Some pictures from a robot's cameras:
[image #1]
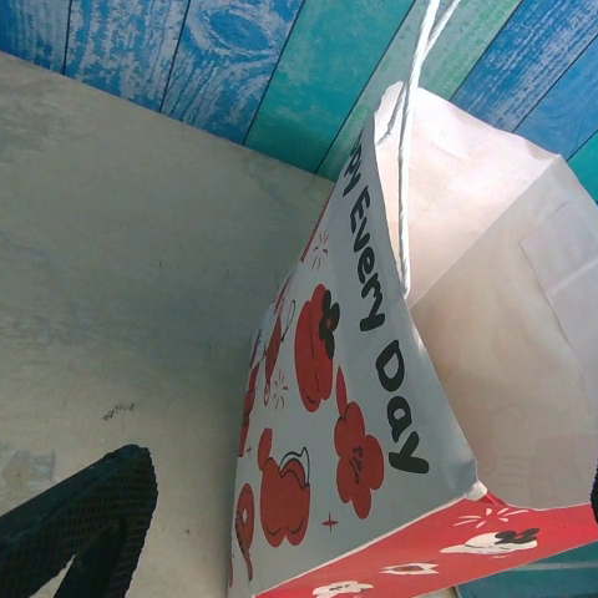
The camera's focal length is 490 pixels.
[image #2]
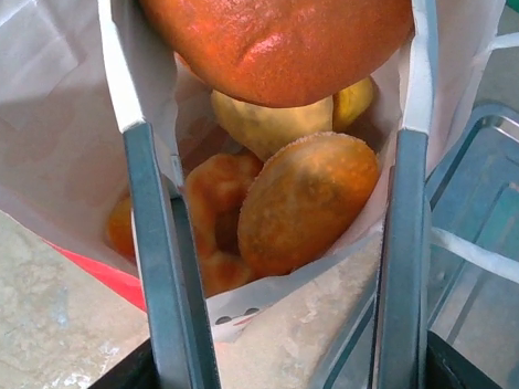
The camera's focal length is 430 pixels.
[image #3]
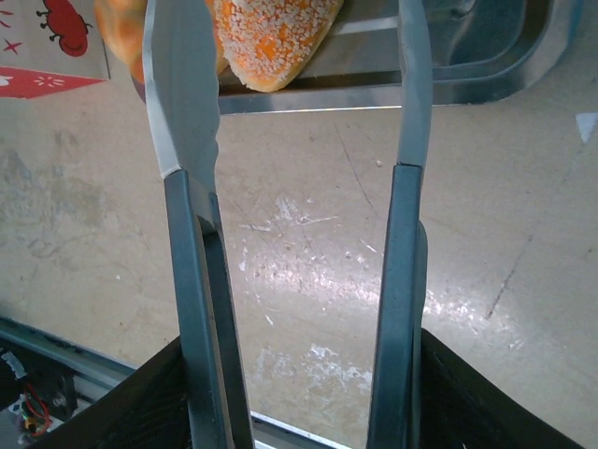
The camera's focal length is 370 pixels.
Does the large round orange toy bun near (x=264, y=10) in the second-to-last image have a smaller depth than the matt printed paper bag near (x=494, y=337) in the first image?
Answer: Yes.
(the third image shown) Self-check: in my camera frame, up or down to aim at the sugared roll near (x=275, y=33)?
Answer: up
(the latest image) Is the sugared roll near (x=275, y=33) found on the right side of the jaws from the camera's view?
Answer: No.
